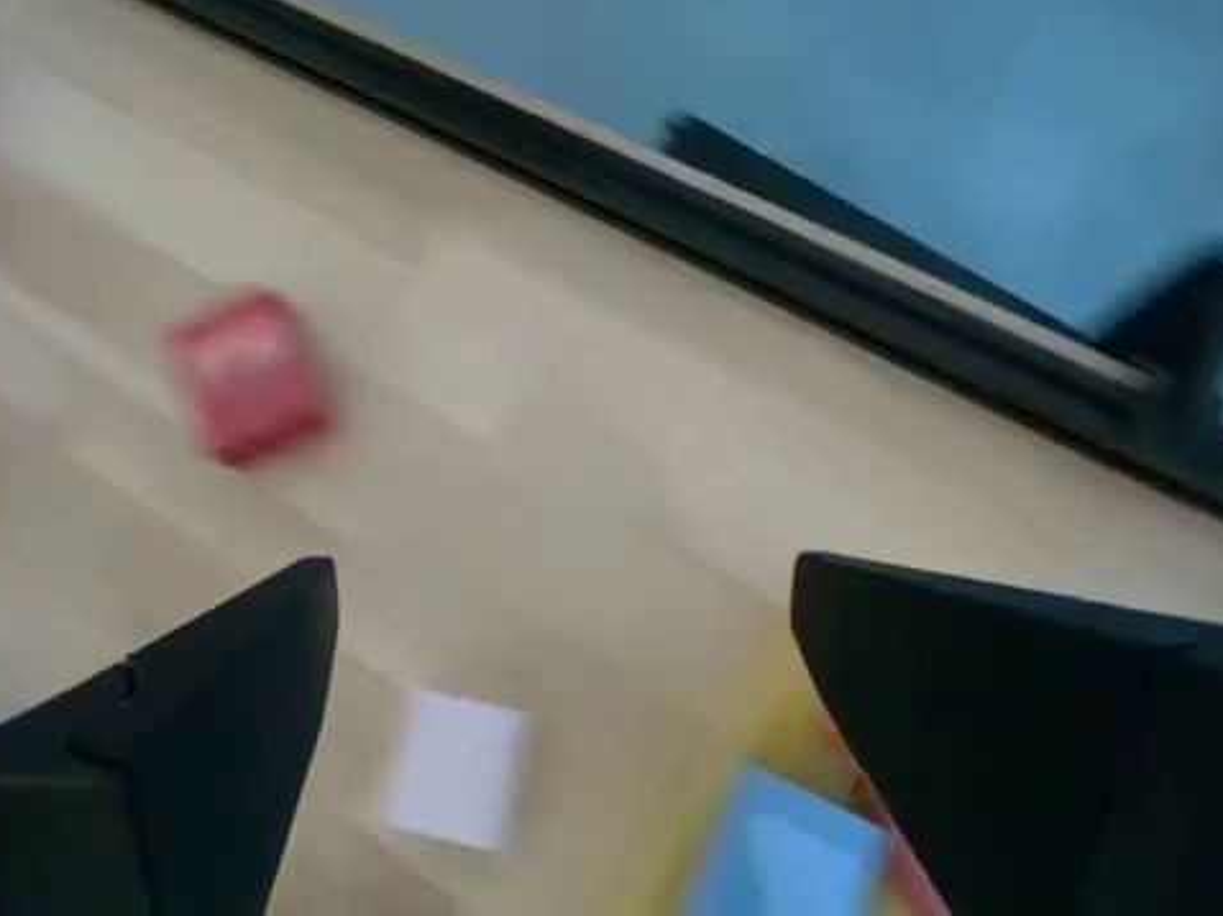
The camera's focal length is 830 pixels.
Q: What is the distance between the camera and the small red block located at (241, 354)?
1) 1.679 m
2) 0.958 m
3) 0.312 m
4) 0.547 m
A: 3)
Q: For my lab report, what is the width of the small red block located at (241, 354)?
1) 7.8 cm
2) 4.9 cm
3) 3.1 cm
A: 2)
